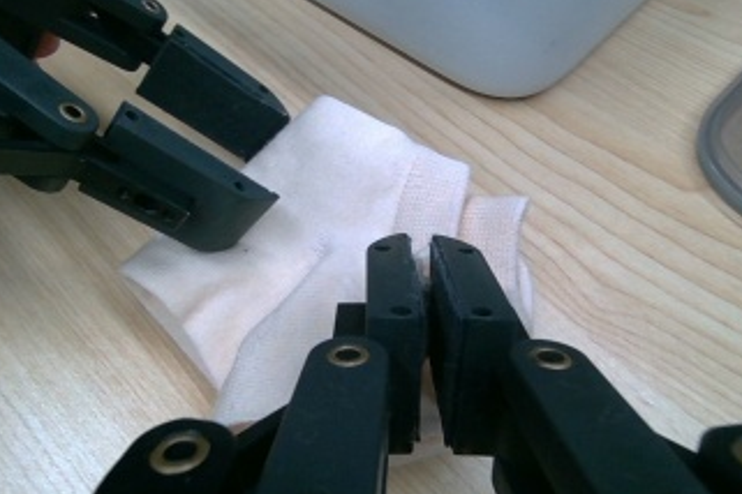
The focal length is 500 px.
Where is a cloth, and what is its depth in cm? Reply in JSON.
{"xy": [243, 301], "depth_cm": 11.5}
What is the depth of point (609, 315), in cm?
14.8
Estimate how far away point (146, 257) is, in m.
0.12
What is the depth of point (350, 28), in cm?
21.0
